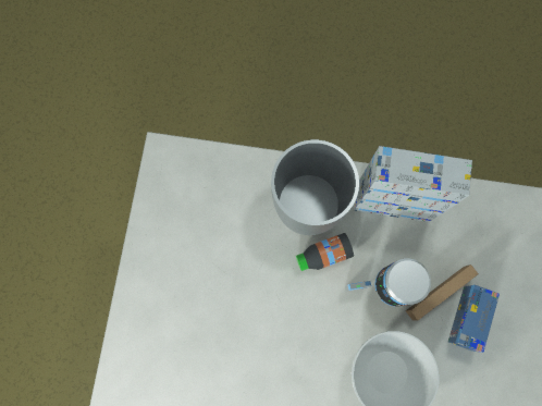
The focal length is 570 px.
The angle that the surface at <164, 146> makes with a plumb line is 90°.
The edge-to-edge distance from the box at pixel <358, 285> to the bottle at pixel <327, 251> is 4.3 cm.
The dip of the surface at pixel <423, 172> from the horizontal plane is 0°.
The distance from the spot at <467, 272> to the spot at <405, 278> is 14.2 cm.
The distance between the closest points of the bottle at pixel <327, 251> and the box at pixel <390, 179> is 5.0 cm.
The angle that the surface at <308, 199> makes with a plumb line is 90°.
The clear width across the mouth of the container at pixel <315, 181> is 12.8 cm.
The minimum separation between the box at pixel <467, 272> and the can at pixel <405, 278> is 0.9 cm.
